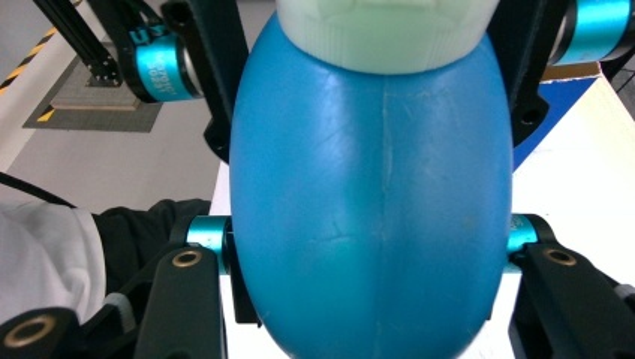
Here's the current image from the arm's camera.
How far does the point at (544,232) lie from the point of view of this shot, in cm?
about 7 cm
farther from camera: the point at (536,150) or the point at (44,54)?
the point at (44,54)
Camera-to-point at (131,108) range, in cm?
about 160 cm
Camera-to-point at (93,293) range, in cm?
about 33 cm
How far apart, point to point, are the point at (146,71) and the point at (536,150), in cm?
about 49 cm
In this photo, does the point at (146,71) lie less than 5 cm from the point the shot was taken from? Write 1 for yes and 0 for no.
0
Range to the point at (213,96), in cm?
about 7 cm
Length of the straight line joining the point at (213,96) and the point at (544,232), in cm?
about 8 cm
